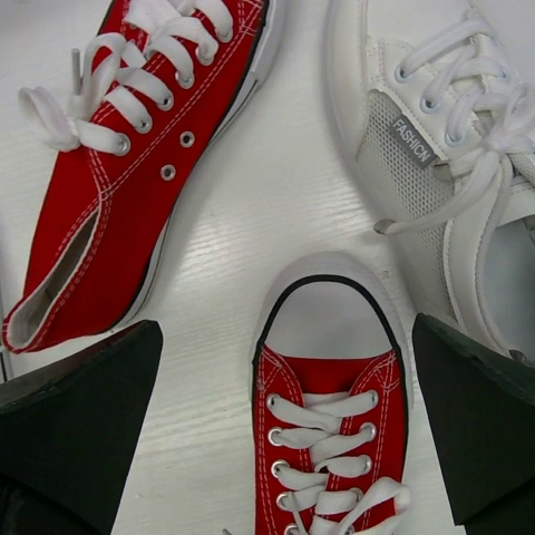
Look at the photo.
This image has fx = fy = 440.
Input: Horizontally in the photo, is the path from the red sneaker @ column 326, row 446 to the white sneaker @ column 467, row 190 to the right or to the left?
Options: left | right
Output: right
Input: Answer up or down. In the frame, which way is the white sneaker @ column 467, row 190 from the red sneaker @ column 326, row 446?
Options: down | up
Output: up
